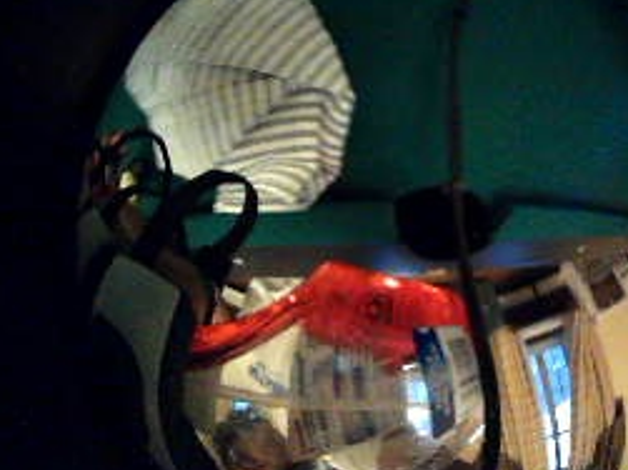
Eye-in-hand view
camera distance point (218, 158) minus point (426, 121): 33 millimetres
point (404, 128) z-depth: 142 millimetres
farther from camera (point (231, 116) vs point (401, 193)): point (401, 193)
camera range to point (504, 128): 97 millimetres
measured distance point (426, 121) to point (404, 128): 22 millimetres
distance between point (231, 116) and point (431, 86): 158 millimetres
